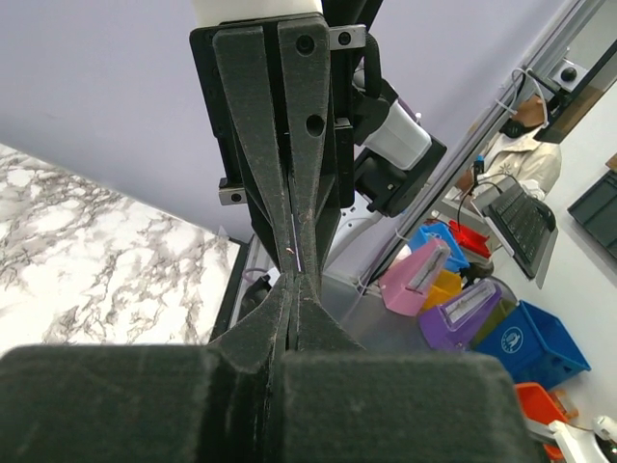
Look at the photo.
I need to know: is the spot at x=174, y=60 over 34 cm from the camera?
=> yep
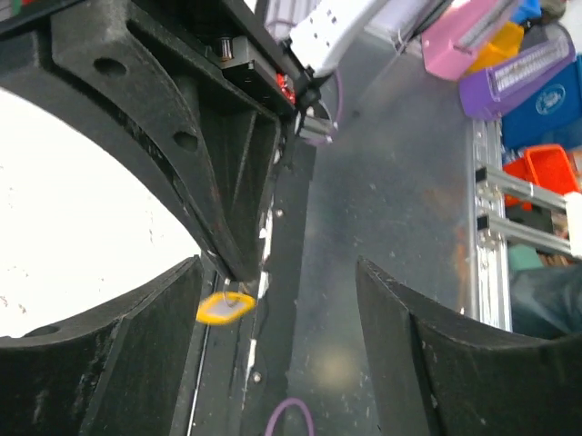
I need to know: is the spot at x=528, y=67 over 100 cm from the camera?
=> nope
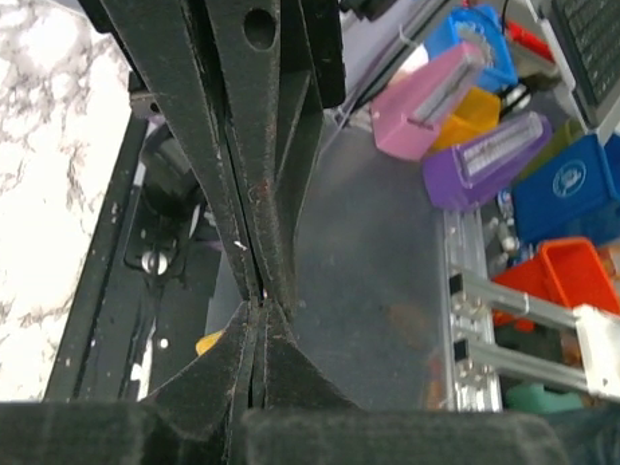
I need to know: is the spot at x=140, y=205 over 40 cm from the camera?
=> yep
